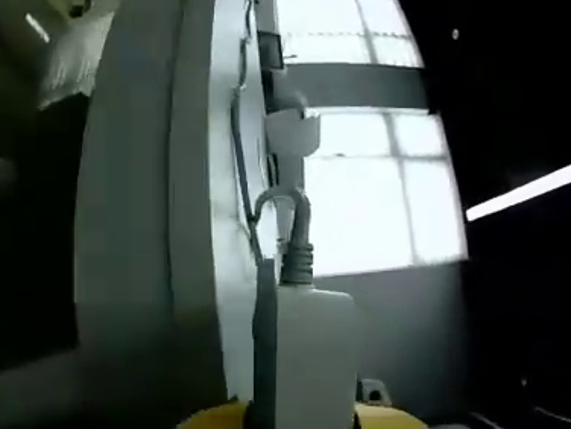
what depth is point (406, 359) at
(A) 4.5 ft (B) 15.0 ft (C) 8.2 ft
C
Taking point (322, 298) as the reference, how far behind it is point (378, 76) in depth?
(A) 6.4 ft (B) 10.1 ft
B
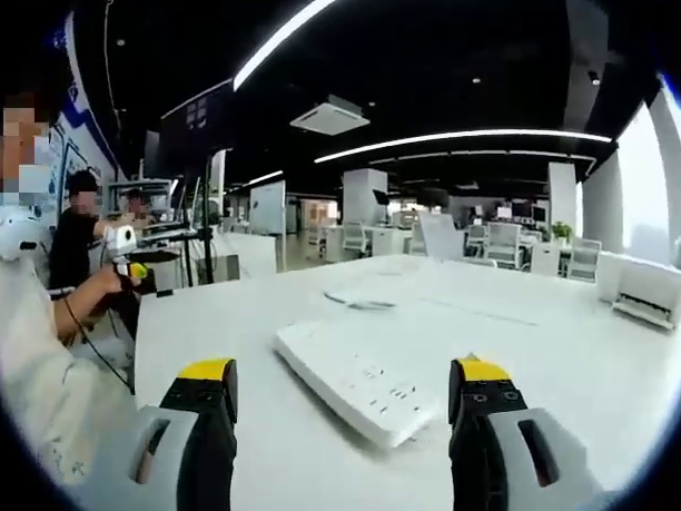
what depth is point (347, 251) at
(A) 29.7 ft (B) 14.7 ft
B
Taking point (395, 419) as the reference, how far behind it is point (154, 318) in depth?
(A) 0.3 ft (B) 0.2 ft (C) 0.7 ft
C
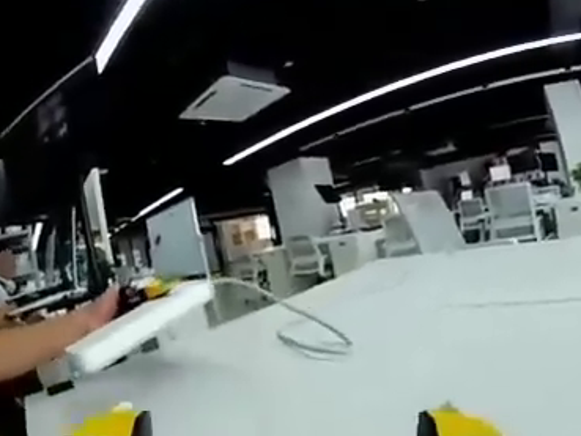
what depth is point (370, 331) at
(A) 7.3 ft (B) 1.5 ft (C) 3.3 ft
B
Taking point (427, 362) as the reference, how far behind it is point (230, 345) in depth?
(A) 0.7 ft (B) 1.4 ft (C) 0.4 ft
A
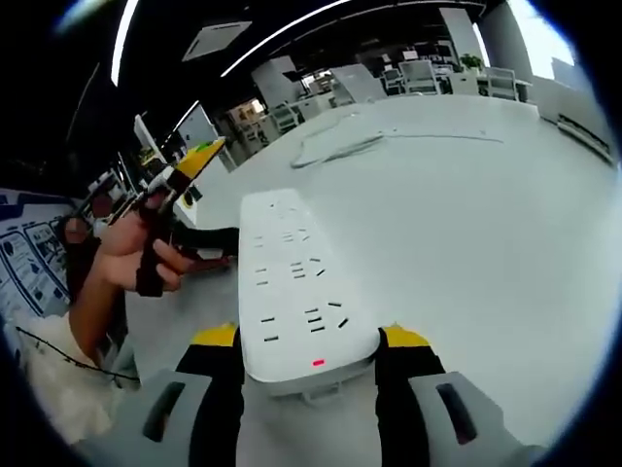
what depth is point (270, 64) at
(A) 30.5 ft (B) 6.9 ft (C) 14.5 ft
C
Taking point (373, 304) as the reference, how far behind it is point (339, 99) in depth?
(A) 1.5 ft (B) 2.7 ft (C) 4.9 ft (D) 9.0 ft
D
